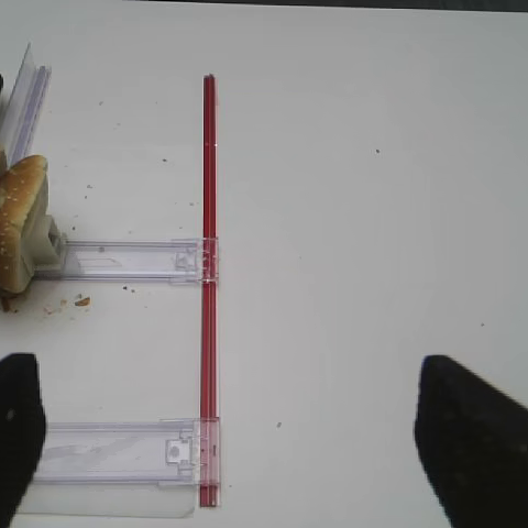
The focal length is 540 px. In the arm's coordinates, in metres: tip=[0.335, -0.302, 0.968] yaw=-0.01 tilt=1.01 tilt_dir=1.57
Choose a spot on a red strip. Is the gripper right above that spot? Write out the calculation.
Red strip: pixel (209, 369)
Where the gripper would land: below the image
Gap right in the image ~ -0.013 m
Gap up in the image ~ 0.101 m
Image right, in the arm's axes = (cos(yaw), sin(yaw)) = (cos(-0.01), sin(-0.01)) = (1.000, -0.010)
Image up, in the arm's axes = (-sin(yaw), cos(yaw)) = (0.010, 1.000)
Move = gap right * image right + gap up * image up = -0.013 * (1.000, -0.010) + 0.101 * (0.010, 1.000) = (-0.012, 0.101) m
Target = tip + move = (0.335, -0.302) + (-0.012, 0.101) = (0.323, -0.201) m
Distance to move = sqrt((-0.012)**2 + 0.101**2) = 0.102 m
Lined up (within 0.02 m)? 0.102 >= 0.02, so no
